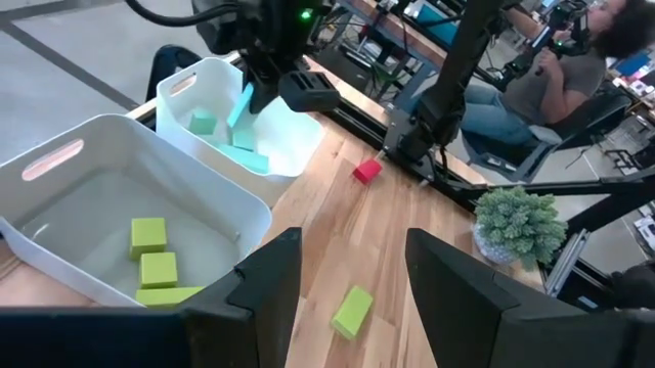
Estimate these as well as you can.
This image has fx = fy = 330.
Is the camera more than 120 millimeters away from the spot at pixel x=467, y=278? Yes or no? No
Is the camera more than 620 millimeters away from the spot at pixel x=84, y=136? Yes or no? No
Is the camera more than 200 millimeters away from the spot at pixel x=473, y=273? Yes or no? No
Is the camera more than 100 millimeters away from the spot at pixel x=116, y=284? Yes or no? Yes
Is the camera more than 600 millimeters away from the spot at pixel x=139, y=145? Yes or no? No
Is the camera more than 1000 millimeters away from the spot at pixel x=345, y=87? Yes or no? No
